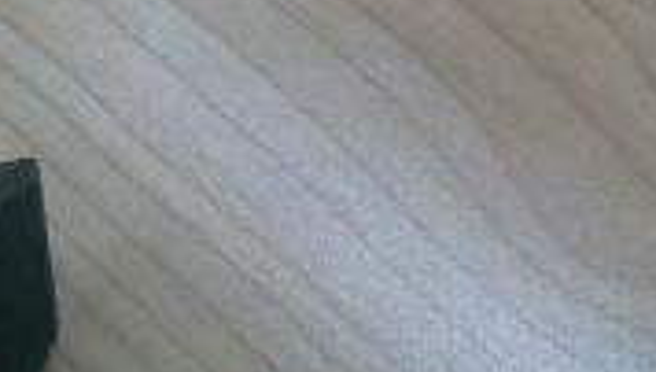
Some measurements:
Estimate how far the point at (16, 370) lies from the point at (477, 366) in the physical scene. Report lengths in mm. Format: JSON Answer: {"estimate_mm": 51}
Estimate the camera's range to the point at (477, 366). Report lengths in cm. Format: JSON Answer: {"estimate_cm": 9.7}
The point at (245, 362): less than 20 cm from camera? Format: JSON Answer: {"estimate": true}
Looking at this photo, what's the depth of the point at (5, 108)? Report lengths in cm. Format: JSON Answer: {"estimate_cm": 11.3}
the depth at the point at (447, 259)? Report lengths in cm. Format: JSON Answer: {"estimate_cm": 10.3}
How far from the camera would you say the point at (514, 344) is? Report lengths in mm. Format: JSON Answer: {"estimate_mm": 98}
